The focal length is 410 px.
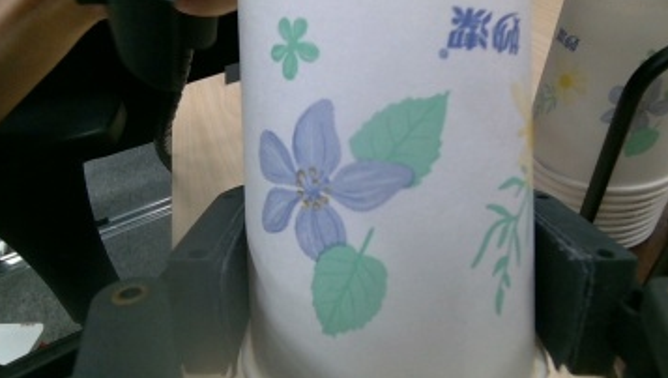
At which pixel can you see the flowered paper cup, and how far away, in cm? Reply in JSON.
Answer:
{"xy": [384, 178], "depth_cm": 5.1}

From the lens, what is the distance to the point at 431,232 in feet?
0.170

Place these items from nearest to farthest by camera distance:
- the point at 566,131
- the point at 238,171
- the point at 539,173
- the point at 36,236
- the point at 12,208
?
the point at 566,131 < the point at 539,173 < the point at 238,171 < the point at 12,208 < the point at 36,236

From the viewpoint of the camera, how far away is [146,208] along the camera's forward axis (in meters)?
1.369

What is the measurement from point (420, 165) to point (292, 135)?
17mm

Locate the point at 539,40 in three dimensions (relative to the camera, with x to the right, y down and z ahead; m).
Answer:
(0.207, -0.149, 0.400)

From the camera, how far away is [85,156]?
32.5 centimetres

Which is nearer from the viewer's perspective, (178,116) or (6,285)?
(178,116)

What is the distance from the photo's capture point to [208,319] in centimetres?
6.2

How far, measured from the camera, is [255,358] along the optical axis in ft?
0.226

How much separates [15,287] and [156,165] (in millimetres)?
568

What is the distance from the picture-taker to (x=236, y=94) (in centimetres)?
42.5

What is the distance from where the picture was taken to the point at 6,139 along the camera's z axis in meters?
0.317

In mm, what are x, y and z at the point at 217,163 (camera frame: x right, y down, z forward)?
(-96, -21, 340)

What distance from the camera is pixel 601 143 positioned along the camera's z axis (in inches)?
6.42

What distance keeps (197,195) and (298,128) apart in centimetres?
27.9

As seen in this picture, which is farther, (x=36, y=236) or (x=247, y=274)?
(x=36, y=236)

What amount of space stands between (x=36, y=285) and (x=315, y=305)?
1429mm
